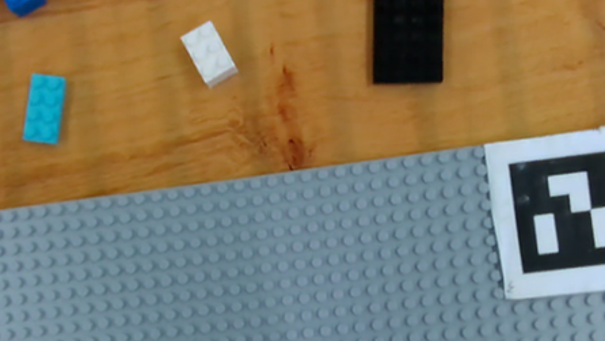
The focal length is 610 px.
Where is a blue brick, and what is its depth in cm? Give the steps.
Location: (46, 84)
Opposite edges: (40, 141), (49, 77)
Size in pixels = √((49 - 40)² + (141 - 77)²) = 65 px
Physical size ≈ 3.1 cm
Distance from the camera = focal length × physical size / size in pixels = 610 × 3.1 / 65 = 29.1 cm
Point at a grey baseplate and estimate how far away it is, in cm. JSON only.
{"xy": [145, 292], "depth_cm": 28.4}
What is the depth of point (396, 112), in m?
0.281
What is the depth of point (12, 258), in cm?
29.0
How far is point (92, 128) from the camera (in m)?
0.291
